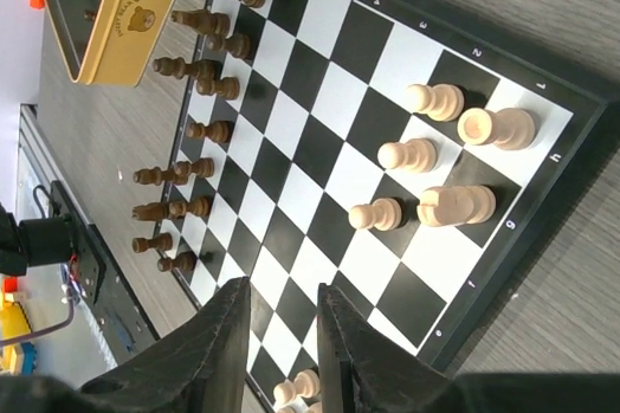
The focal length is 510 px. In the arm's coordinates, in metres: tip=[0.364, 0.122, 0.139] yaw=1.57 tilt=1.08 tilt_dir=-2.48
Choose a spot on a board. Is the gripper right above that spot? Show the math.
Board: pixel (355, 38)
Going straight down, the gripper lands at: (477, 256)
Offset right in the picture ≈ -0.071 m
Offset up in the picture ≈ 0.105 m
Picture right, in the arm's axes = (cos(yaw), sin(yaw)) = (cos(1.57), sin(1.57)) = (0.001, 1.000)
Picture up, in the arm's axes = (-sin(yaw), cos(yaw)) = (-1.000, 0.001)
Move = offset right × picture right + offset up × picture up = -0.071 × (0.001, 1.000) + 0.105 × (-1.000, 0.001) = (-0.105, -0.071) m
Target = tip + move = (0.364, 0.122) + (-0.105, -0.071) = (0.259, 0.051) m
Distance to move = √((-0.105)² + (-0.071)²) = 0.127 m
Lined up (within 0.02 m)? 0.127 ≥ 0.02, so no
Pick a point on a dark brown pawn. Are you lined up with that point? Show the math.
Dark brown pawn: pixel (223, 86)
Going straight down, the gripper lands at: (477, 256)
Offset right in the picture ≈ -0.176 m
Offset up in the picture ≈ 0.093 m
Picture right, in the arm's axes = (cos(yaw), sin(yaw)) = (cos(1.57), sin(1.57)) = (0.001, 1.000)
Picture up, in the arm's axes = (-sin(yaw), cos(yaw)) = (-1.000, 0.001)
Move = offset right × picture right + offset up × picture up = -0.176 × (0.001, 1.000) + 0.093 × (-1.000, 0.001) = (-0.093, -0.176) m
Target = tip + move = (0.364, 0.122) + (-0.093, -0.176) = (0.271, -0.054) m
Distance to move = √((-0.093)² + (-0.176)²) = 0.199 m
Lined up (within 0.02 m)? 0.199 ≥ 0.02, so no
